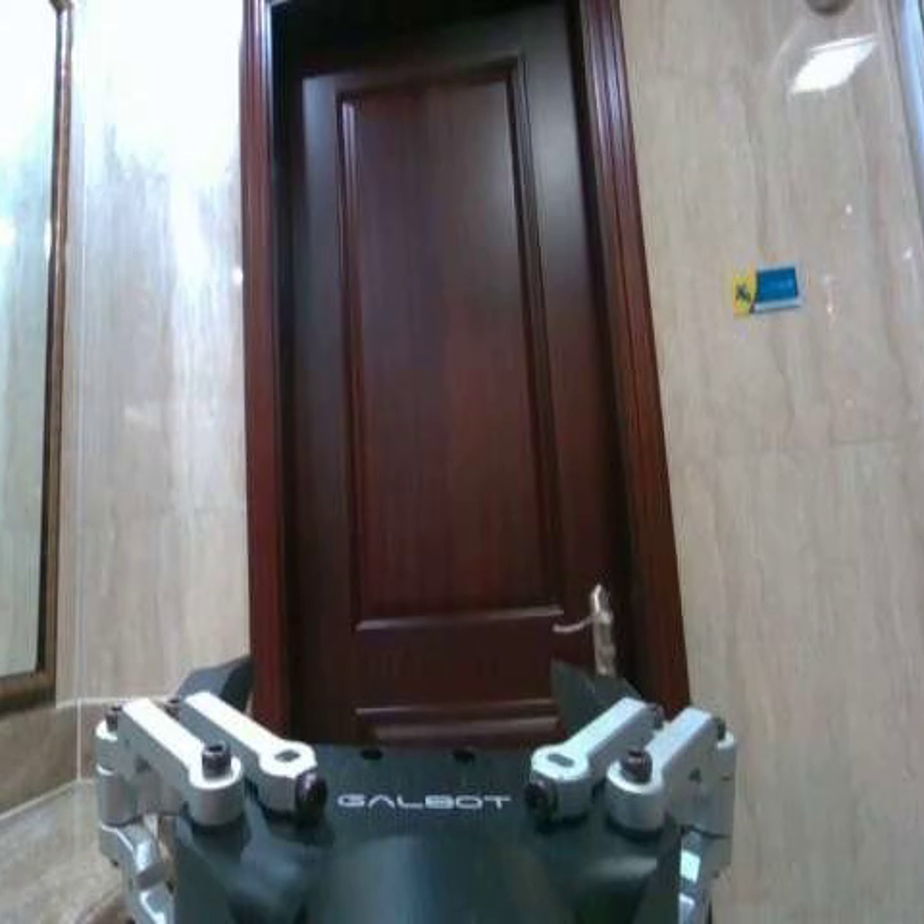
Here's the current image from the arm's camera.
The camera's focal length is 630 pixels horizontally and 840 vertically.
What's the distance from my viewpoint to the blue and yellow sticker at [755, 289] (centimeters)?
The camera is 121.5 cm from the blue and yellow sticker at [755, 289].
